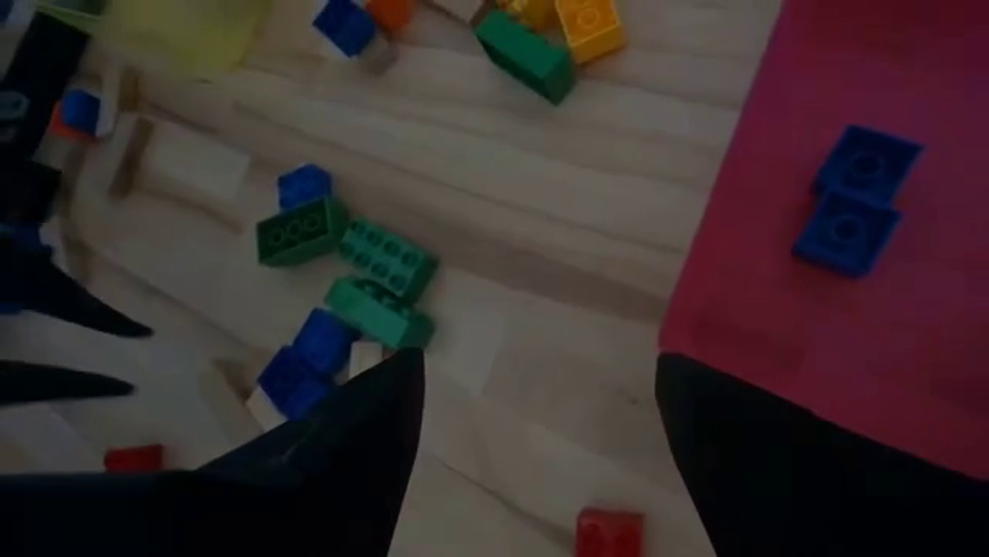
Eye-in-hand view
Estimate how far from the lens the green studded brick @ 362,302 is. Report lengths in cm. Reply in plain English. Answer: Seen from the camera, the green studded brick @ 362,302 lies at a depth of 31.1 cm.
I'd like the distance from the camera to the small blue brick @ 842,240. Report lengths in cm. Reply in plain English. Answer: Looking through the camera, the small blue brick @ 842,240 is about 23.9 cm away.
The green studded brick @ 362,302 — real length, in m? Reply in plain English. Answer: Tip to tip, the green studded brick @ 362,302 measures about 0.069 m.
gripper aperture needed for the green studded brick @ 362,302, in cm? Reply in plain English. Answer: The true width of the green studded brick @ 362,302 is 2.8 cm.
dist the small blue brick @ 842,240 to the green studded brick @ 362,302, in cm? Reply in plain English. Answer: The distance of the small blue brick @ 842,240 from the green studded brick @ 362,302 is about 26.1 cm.
